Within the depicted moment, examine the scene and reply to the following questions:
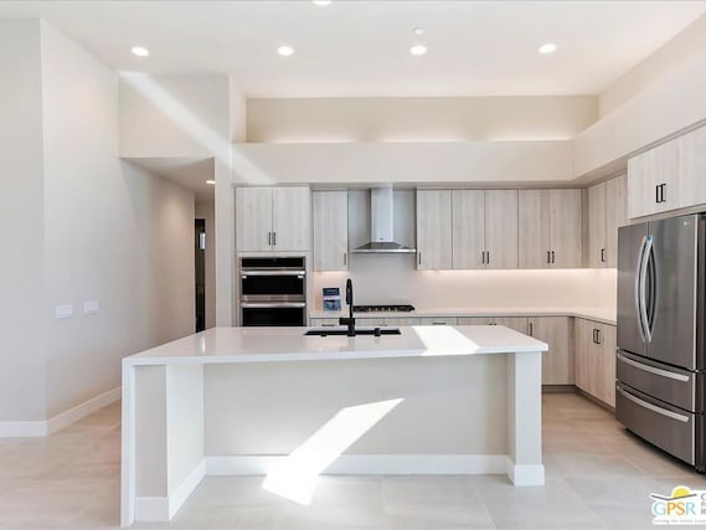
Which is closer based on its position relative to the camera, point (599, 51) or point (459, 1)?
point (459, 1)

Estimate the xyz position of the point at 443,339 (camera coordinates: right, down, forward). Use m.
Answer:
(0.58, 0.48, 3.10)

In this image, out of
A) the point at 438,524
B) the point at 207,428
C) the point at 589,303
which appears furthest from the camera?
the point at 589,303

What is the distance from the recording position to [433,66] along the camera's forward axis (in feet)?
16.1

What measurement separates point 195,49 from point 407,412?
3.74 metres

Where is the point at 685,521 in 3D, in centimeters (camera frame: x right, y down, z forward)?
(179, 138, 257)

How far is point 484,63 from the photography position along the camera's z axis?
4842 millimetres

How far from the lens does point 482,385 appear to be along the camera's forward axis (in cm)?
323

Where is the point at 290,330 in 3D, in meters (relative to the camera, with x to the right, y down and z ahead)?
(-0.46, 0.49, 3.67)

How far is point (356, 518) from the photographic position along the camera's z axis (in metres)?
2.65

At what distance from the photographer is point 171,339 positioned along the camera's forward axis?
662cm

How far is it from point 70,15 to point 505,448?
4675 mm

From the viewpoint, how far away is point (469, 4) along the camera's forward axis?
12.3 ft

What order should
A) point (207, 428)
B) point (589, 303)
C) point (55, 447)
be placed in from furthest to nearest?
point (589, 303)
point (55, 447)
point (207, 428)

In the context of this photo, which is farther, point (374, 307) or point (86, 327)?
point (374, 307)

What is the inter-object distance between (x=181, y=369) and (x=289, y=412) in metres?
0.77

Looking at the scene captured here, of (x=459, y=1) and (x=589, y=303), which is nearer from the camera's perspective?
(x=459, y=1)

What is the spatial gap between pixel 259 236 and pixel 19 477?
293 cm

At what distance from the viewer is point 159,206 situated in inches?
246

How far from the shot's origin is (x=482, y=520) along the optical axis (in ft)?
8.49

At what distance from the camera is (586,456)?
3.49 m

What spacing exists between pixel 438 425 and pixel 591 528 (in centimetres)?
103

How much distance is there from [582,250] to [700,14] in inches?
98.7
